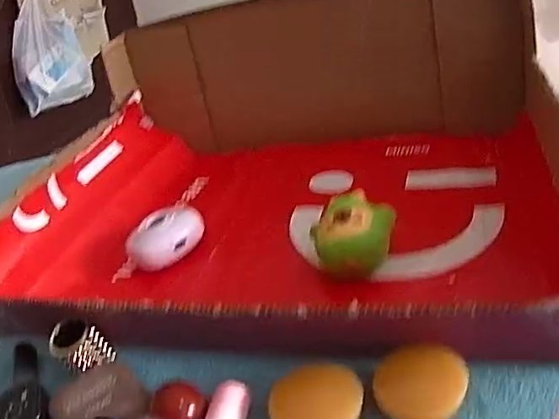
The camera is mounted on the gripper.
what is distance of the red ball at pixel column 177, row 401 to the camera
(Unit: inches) 8.0 in
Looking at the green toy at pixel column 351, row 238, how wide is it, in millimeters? 40 mm
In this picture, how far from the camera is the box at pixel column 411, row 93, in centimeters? 40.7 cm
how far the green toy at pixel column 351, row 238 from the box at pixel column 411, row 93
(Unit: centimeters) 20.1 cm
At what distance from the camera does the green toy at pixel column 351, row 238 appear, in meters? 0.264 m
